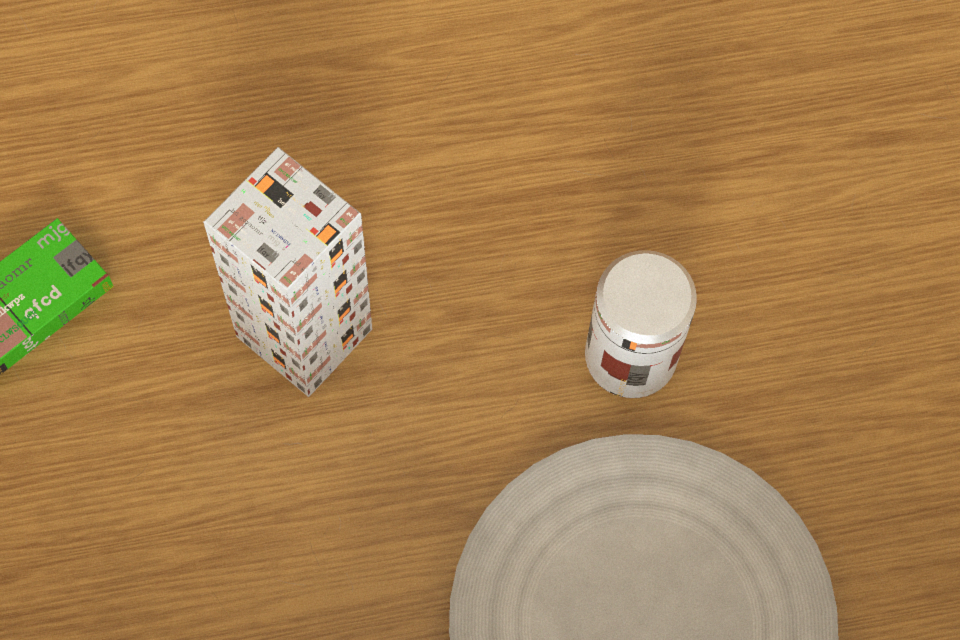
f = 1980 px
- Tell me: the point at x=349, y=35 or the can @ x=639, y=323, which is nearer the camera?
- The can @ x=639, y=323.
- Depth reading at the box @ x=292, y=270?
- 1.21 m.
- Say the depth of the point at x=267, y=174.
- 1.23 m.
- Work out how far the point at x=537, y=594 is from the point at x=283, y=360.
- 0.24 m.
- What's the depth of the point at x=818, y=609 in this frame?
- 1.33 m.
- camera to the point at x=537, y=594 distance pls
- 1.35 m.
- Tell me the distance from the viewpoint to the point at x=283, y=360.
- 1.36 m.
